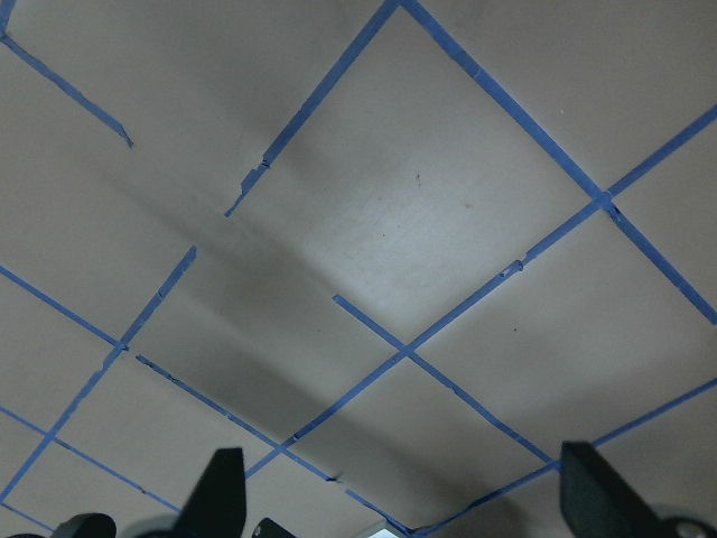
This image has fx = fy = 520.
Question: What depth does the camera see pixel <472, 438> at?
Answer: 629 mm.

Question: Tell me the distance between the camera and pixel <114, 77>.
Answer: 449 mm.

Question: Next, the distance between pixel <52, 268> and pixel <604, 406>.
Answer: 627 mm.

Question: Estimate depth: pixel <353, 328>.
Answer: 562 mm.

